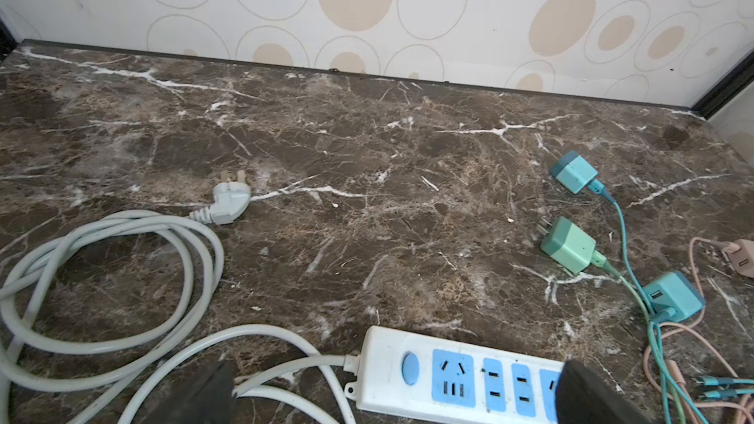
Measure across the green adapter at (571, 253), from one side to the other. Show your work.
True size ≈ 4.4 cm
Opposite edges: (562, 266), (586, 234)
Apparent size = √((586 − 562)² + (266 − 234)²) = 40 px
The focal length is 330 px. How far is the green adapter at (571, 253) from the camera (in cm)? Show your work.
Depth = focal length × true size / apparent size = 330 × 4.4 / 40 = 36.3 cm
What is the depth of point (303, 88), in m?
0.446
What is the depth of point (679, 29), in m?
0.567
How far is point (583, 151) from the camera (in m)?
0.503
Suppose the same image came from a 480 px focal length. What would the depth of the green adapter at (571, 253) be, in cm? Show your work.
Depth = focal length × true size / apparent size = 480 × 4.4 / 40 = 52.8 cm
